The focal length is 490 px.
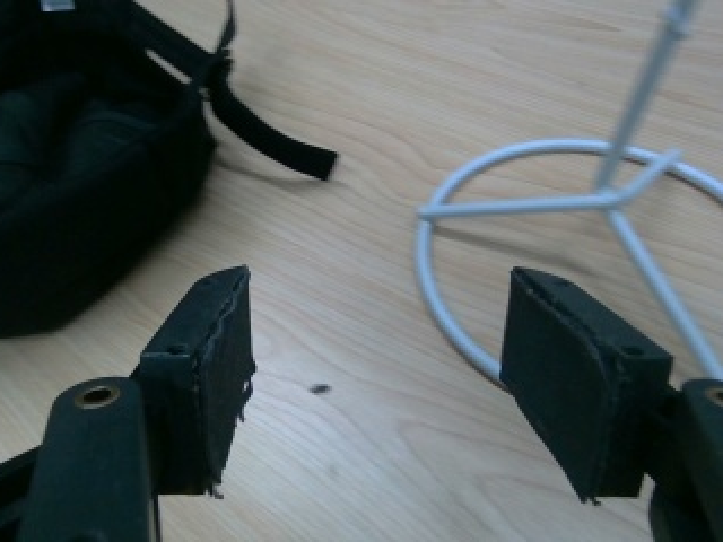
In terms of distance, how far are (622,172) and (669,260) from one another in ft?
0.164

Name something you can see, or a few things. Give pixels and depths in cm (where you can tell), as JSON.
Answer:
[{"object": "cap", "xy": [3, 170], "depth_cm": 21.4}, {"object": "white wire stand", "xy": [604, 204]}]

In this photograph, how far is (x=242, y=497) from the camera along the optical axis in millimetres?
151

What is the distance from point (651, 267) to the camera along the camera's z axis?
7.21 inches

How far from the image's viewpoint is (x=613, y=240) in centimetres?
20.2

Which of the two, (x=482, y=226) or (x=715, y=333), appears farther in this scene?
(x=482, y=226)

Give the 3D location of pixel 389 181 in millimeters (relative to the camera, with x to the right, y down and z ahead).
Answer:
(13, -42, 232)

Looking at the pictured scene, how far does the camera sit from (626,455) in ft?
0.240

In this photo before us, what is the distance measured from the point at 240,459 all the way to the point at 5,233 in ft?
0.354

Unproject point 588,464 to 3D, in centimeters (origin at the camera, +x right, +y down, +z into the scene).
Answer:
(3.4, 2.9, 7.6)

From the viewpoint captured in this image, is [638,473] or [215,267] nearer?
[638,473]

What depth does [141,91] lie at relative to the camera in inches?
10.73

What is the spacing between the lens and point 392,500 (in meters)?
0.148

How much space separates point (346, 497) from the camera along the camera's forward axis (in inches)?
5.89

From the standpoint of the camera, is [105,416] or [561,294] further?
[561,294]

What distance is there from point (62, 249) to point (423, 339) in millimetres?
134

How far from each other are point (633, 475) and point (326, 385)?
112 millimetres

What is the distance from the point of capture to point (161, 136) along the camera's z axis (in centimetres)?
18.2
